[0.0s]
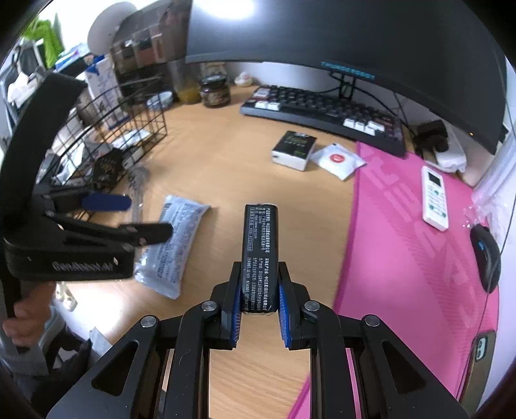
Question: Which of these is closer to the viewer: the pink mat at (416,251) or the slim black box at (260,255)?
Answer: The slim black box

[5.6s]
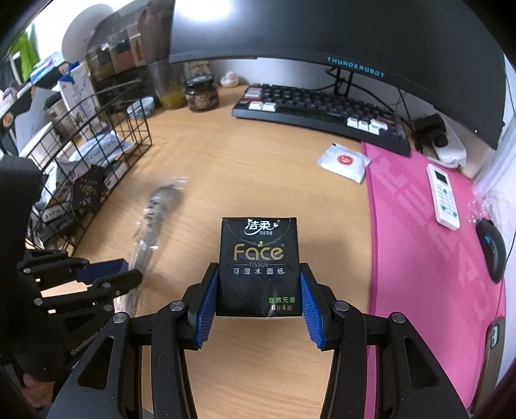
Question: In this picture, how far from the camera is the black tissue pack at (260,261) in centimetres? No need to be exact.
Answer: 11 cm

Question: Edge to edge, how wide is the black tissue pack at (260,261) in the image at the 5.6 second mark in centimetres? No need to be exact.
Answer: 5 cm

